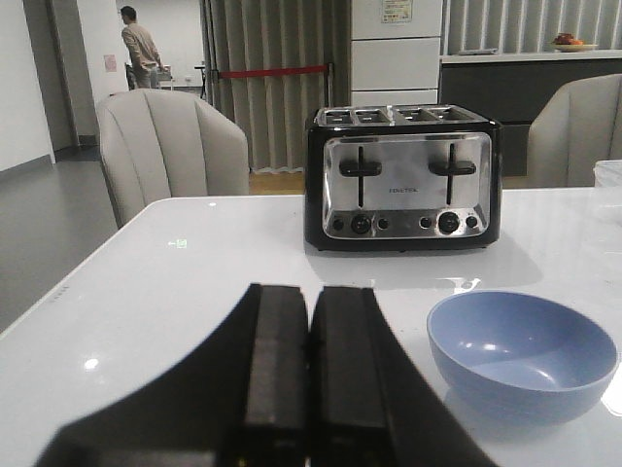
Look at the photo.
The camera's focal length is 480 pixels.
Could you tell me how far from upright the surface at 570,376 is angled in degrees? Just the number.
37
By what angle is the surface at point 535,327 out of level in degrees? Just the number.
63
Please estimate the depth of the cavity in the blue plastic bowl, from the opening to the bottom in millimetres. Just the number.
52
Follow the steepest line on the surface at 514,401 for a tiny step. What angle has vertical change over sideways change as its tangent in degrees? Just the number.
78
